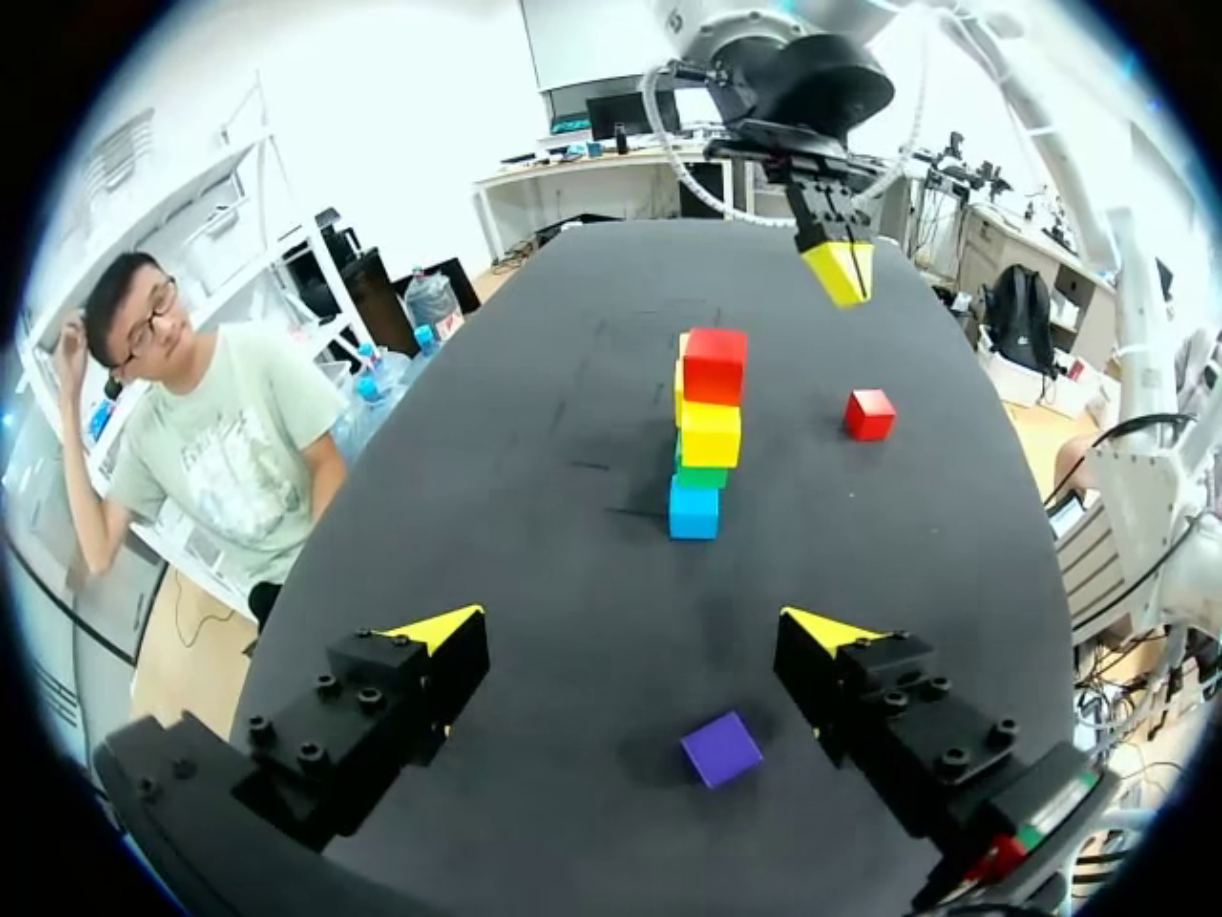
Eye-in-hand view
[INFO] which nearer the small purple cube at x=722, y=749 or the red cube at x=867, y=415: The small purple cube
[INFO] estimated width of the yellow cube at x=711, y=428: 3cm
